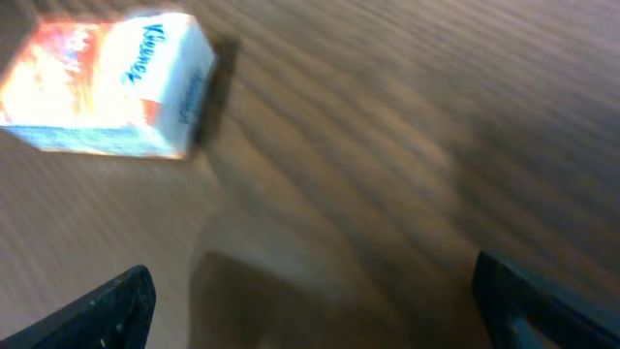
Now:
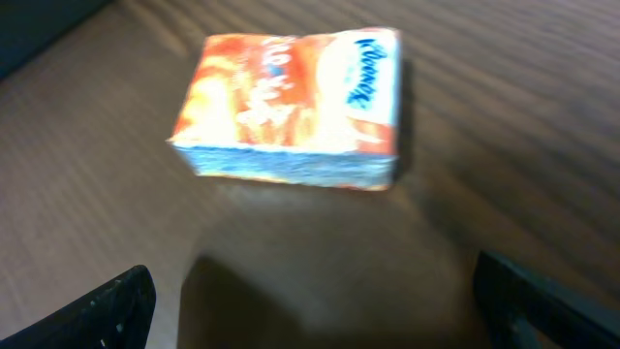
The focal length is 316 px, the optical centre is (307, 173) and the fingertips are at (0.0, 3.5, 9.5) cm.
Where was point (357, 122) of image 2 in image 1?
[128, 99]
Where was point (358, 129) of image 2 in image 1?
[129, 105]
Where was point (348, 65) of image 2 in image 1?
[132, 50]
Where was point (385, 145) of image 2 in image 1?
[147, 119]
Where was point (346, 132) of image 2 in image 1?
[118, 108]
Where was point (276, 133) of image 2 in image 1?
[65, 111]
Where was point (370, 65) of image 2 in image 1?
[151, 47]
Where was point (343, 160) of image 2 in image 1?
[124, 133]
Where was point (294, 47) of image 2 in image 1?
[91, 35]
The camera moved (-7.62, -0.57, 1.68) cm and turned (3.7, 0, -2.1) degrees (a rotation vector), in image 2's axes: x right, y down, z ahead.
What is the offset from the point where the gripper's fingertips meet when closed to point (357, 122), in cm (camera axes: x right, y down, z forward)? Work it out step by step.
Same point in image 1: (128, 99)
Lens distortion: small
Corrected for the turn = (128, 99) rotated by (-3.7, 0, 2.1) degrees = (133, 114)
Shift in x = 133 − 357 = -224 px
Pixels from centre = 133 − 307 = -174 px
Depth = (focal length × move right − pixels from centre × move ahead) ÷ shift = (316 × (-7.62) − (-174) × 1.68) ÷ (-224) = (-2407.92 − (-292.32)) ÷ (-224) = -2115.6 ÷ (-224) = 9.4 cm
Right of the camera = (x − centre x) × depth ÷ focal length = (357 − 307) × 9.4 ÷ 316 = 1.5 cm
Down from the camera = (y − centre y) × depth ÷ focal length = (122 − 173) × 9.4 ÷ 316 = -1.5 cm
Offset = (right, down, depth) − fingertips = (1.5, -1.5, 9.4) − (0.0, 3.5, 9.5) = (1.5, -5.0, -0.1) cm
Between the fingers? no
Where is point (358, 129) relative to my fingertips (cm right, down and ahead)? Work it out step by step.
Same point in image 1: (129, 105)
Lens distortion: small
Corrected for the turn = (129, 105) rotated by (-3.7, 0, 2.1) degrees = (133, 120)
Shift in x = 133 − 358 = -225 px
Pixels from centre = 133 − 307 = -174 px
Depth = (focal length × move right − pixels from centre × move ahead) ÷ shift = (316 × (-7.62) − (-174) × 1.68) ÷ (-225) = (-2407.92 − (-292.32)) ÷ (-225) = -2115.6 ÷ (-225) = 9.4 cm
Right of the camera = (x − centre x) × depth ÷ focal length = (358 − 307) × 9.4 ÷ 316 = 1.5 cm
Down from the camera = (y − centre y) × depth ÷ focal length = (129 − 173) × 9.4 ÷ 316 = -1.3 cm
Offset = (right, down, depth) − fingertips = (1.5, -1.3, 9.4) − (0.0, 3.5, 9.5) = (1.5, -4.8, -0.1) cm
Between the fingers? no
